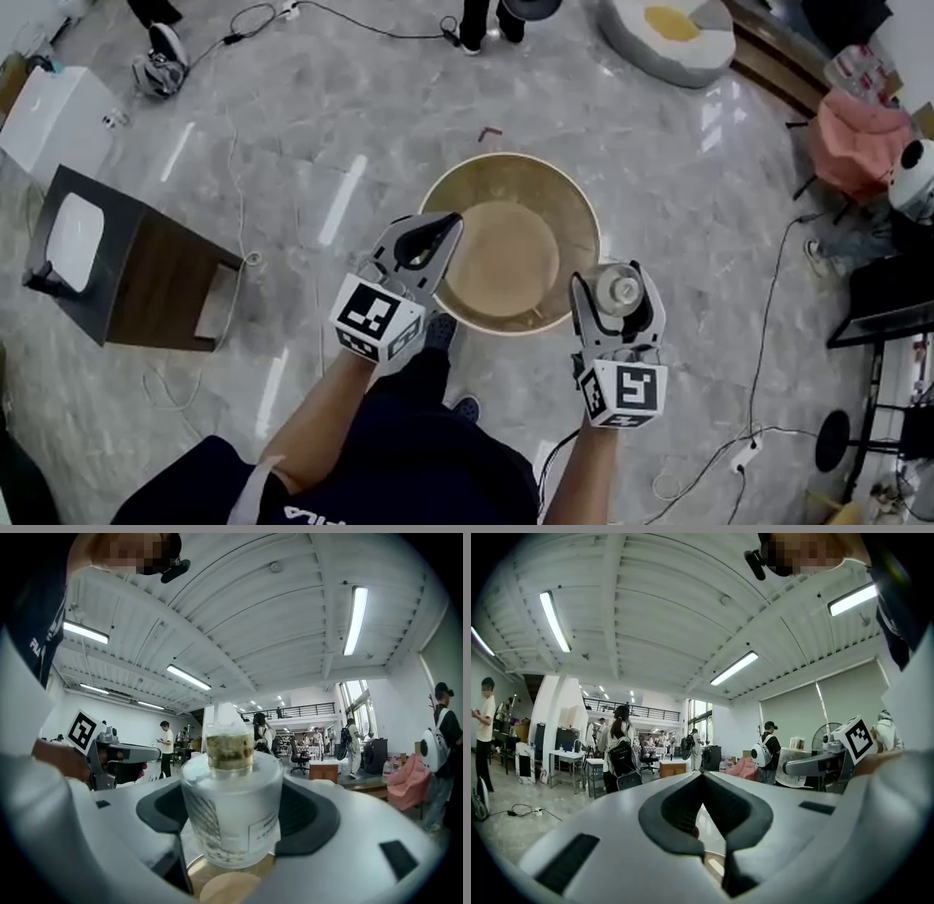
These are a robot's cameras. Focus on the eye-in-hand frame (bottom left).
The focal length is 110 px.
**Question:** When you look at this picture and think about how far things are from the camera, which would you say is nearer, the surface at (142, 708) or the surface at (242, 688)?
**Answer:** surface at (242, 688)

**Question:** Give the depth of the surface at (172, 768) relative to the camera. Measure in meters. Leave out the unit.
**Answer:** 3.90

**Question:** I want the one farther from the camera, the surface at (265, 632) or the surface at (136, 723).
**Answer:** surface at (136, 723)

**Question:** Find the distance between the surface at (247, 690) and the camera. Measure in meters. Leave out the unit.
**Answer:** 3.39

